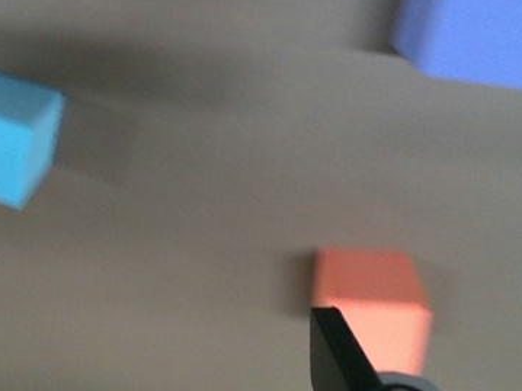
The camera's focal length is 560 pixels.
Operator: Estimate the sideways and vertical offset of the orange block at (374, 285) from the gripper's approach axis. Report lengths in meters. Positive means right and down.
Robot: 0.146, 0.085
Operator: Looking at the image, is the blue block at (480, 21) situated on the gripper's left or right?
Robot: right
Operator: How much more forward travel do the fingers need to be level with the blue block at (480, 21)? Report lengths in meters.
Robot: 0.131
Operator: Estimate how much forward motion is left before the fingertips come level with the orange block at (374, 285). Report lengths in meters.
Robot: 0.215
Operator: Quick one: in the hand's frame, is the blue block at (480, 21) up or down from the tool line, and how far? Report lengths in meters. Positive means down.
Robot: -0.093
